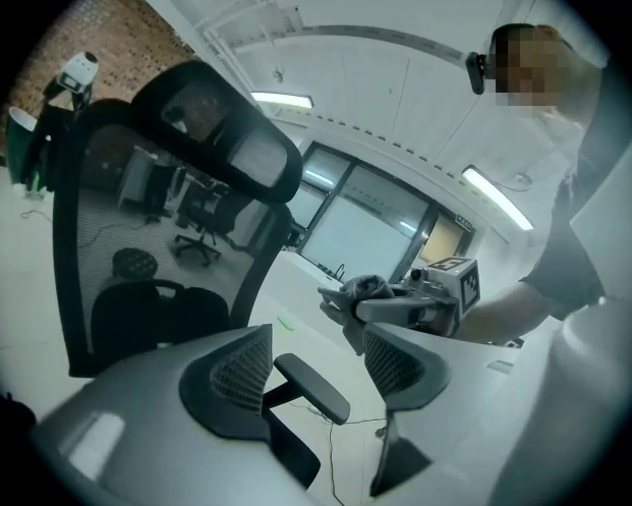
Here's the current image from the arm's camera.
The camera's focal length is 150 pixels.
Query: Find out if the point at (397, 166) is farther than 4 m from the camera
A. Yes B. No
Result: B
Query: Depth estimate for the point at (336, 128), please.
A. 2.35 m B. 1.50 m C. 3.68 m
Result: A
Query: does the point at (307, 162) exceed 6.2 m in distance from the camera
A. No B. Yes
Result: A
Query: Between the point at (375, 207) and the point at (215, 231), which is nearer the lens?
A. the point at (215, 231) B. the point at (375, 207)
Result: A
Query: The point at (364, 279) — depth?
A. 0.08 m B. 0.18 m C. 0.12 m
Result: B
